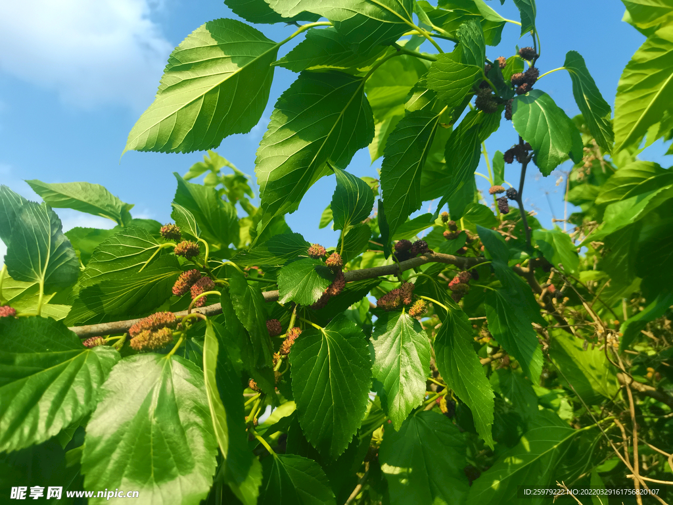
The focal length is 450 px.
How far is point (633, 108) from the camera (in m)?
0.277
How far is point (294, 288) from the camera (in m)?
0.219
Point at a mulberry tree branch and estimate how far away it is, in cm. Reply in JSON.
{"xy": [274, 296], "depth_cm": 25.9}
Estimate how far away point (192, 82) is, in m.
0.244
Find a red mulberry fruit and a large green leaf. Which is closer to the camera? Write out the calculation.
Red mulberry fruit: pixel (154, 323), depth ≈ 20.3 cm
Large green leaf: pixel (310, 137), depth ≈ 25.3 cm
Compare the depths: 20.3 < 25.3
Answer: red mulberry fruit
